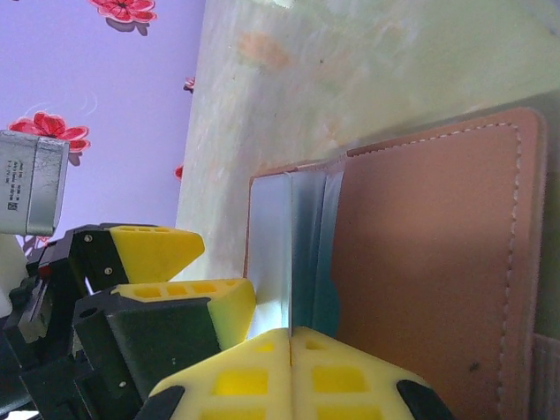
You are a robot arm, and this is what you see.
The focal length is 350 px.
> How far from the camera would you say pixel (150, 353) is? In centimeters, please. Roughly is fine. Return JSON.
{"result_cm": 13}
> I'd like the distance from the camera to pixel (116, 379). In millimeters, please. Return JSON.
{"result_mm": 127}
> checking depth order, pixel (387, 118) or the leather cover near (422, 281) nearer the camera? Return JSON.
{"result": "leather cover near (422, 281)"}
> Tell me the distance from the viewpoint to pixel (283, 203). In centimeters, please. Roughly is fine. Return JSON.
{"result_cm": 15}
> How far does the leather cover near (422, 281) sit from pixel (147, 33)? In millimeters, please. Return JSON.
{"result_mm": 732}
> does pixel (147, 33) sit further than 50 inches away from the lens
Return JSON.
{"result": false}
